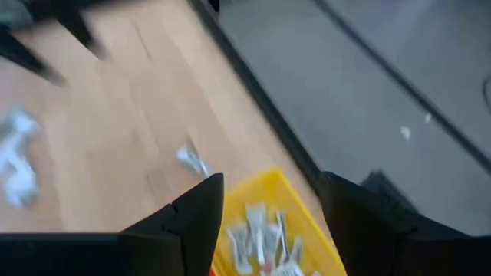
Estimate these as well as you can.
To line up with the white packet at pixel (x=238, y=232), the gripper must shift left.
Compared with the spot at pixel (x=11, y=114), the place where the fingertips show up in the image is lower.
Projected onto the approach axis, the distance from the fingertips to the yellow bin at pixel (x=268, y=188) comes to 16.2 centimetres.
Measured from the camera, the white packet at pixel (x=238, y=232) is 28.9 centimetres away.
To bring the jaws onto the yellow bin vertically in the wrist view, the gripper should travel 10.3 centimetres down.
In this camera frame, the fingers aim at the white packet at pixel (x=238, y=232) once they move down.
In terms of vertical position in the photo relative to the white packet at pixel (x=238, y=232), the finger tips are further up.
